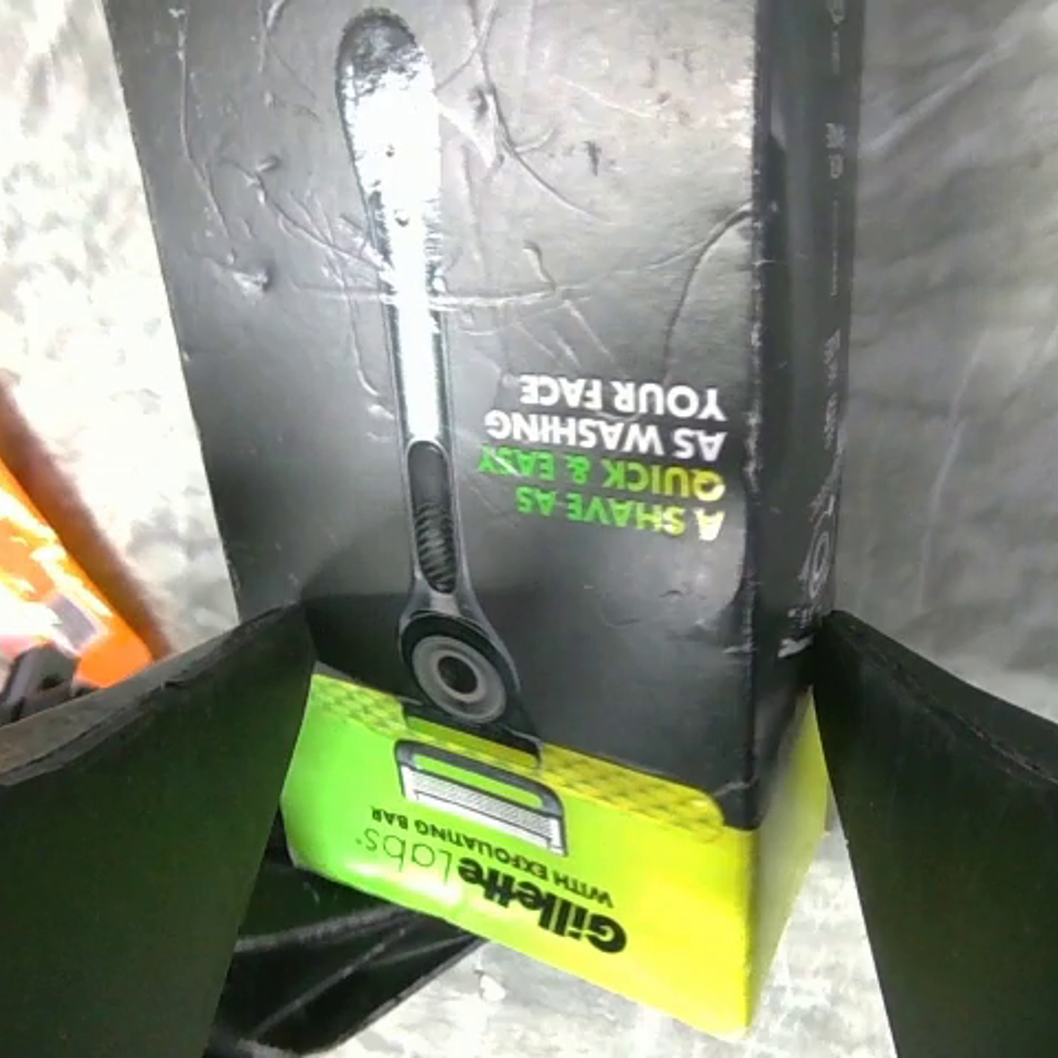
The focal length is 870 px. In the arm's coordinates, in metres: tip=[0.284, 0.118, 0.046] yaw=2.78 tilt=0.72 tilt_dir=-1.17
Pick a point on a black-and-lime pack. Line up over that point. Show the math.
Black-and-lime pack: at (505, 258)
Where the gripper would land: (552, 631)
Gap right in the image: about 0.008 m, ignoring height (the point only appears left of the landing spot because of the viewpoint)
Gap up in the image: about 0.063 m
Image right, in the arm's axes = (cos(yaw), sin(yaw)) = (cos(2.78), sin(2.78)) = (-0.935, 0.354)
Image up, in the arm's axes = (-sin(yaw), cos(yaw)) = (-0.354, -0.935)
Move = gap right * image right + gap up * image up = 0.008 * (-0.935, 0.354) + 0.063 * (-0.354, -0.935) = (-0.030, -0.056) m
Target = tip + move = (0.284, 0.118) + (-0.030, -0.056) = (0.254, 0.062) m
Length of the move = sqrt((-0.030)^2 + (-0.056)^2) = 0.064 m
Lined up before moving (within 0.02 m)? 0.064 >= 0.02, so no
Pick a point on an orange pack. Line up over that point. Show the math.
Orange pack: at (29, 596)
Where the gripper would land: (552, 631)
Gap right in the image: about -0.201 m
Gap up in the image: about -0.048 m, ignoring height (the point only appears above the landing spot because of the viewpoint)
Image right, in the arm's axes = (cos(yaw), sin(yaw)) = (cos(2.78), sin(2.78)) = (-0.935, 0.354)
Image up, in the arm's axes = (-sin(yaw), cos(yaw)) = (-0.354, -0.935)
Move = gap right * image right + gap up * image up = -0.201 * (-0.935, 0.354) + (-0.048) * (-0.354, -0.935) = (0.205, -0.026) m
Target = tip + move = (0.284, 0.118) + (0.205, -0.026) = (0.489, 0.092) m
Length of the move = sqrt(0.205^2 + (-0.026)^2) = 0.207 m
Lined up before moving (within 0.02 m)? 0.207 >= 0.02, so no
